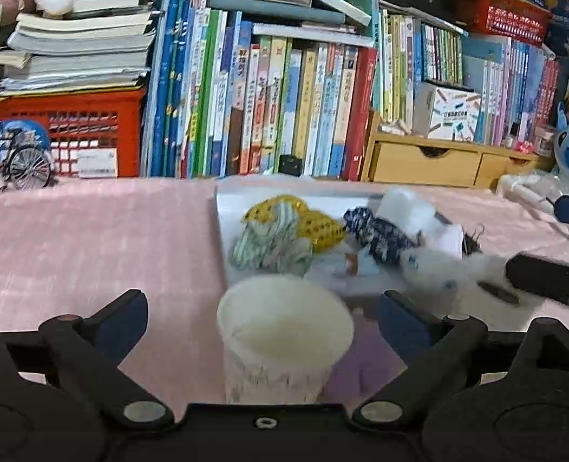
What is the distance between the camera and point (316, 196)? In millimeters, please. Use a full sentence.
The z-distance from the camera to point (316, 196) is 533mm.
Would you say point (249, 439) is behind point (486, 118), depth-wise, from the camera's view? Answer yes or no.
no
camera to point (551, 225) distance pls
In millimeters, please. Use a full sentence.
Along the camera's viewing axis, point (551, 225) is 618mm out.
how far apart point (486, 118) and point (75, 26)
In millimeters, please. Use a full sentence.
Point (486, 118) and point (75, 26) are 731mm apart.
